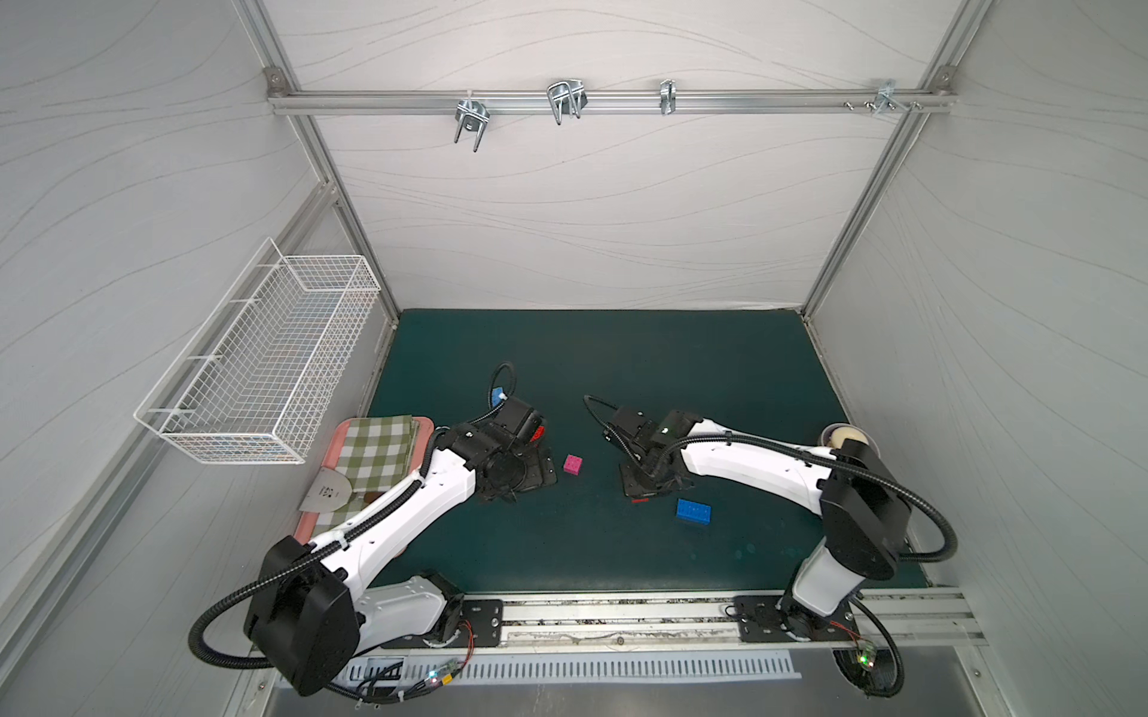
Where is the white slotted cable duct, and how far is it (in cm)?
(423, 670), 71.0 cm
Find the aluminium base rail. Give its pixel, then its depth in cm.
(623, 620), 76.5 cm
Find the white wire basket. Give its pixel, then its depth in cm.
(304, 318), 77.8 cm
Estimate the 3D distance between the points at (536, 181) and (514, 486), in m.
0.65
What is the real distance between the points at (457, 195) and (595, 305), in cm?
47.4
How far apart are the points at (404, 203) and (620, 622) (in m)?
0.97
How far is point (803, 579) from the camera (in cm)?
62.2
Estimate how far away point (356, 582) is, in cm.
42.0
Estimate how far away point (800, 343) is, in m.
1.19
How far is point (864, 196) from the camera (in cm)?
99.3
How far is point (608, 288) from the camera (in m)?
1.23
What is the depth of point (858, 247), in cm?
108.1
